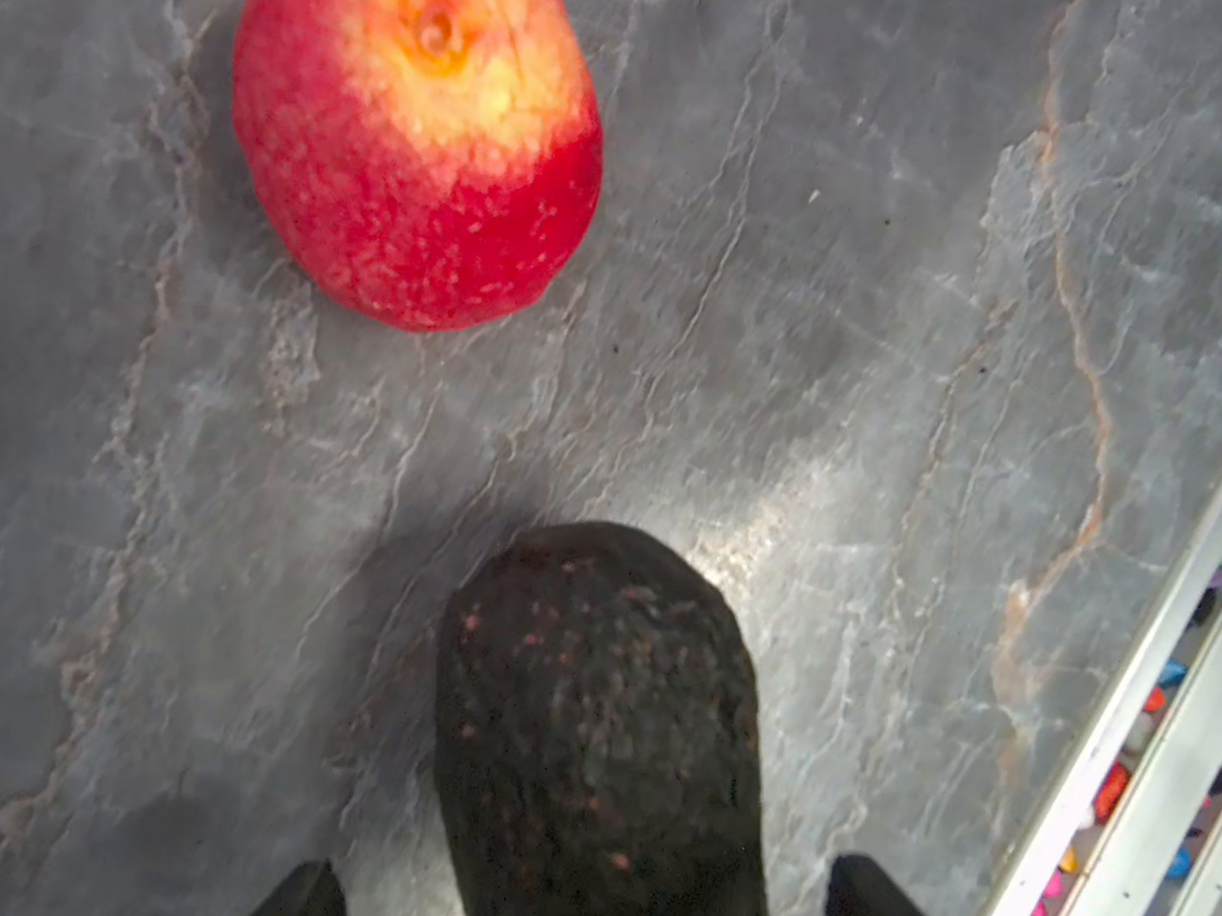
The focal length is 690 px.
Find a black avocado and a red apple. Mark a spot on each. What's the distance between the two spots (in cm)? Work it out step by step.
Black avocado: pixel (596, 681), depth ≈ 8.6 cm
Red apple: pixel (412, 84), depth ≈ 8.1 cm
Gap across the image ≈ 7.0 cm
Depth gap = 8.6 - 8.1 = 0.5 cm
Straight-line distance = sqrt(gap across the image^2 + depth gap^2) = sqrt(7.0^2 + 0.5^2) = 7.0 cm
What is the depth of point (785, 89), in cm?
14.2
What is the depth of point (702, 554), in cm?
14.0
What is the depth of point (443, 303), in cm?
9.8
